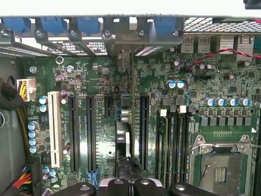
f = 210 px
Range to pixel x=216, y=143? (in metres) about 0.250 m
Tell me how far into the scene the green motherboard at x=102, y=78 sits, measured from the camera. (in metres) about 0.233 m
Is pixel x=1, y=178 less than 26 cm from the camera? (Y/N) Y
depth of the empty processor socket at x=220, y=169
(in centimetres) about 25.6 cm
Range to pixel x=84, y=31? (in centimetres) about 11.4 cm
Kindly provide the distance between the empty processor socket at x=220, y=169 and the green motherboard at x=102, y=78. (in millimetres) about 181 mm
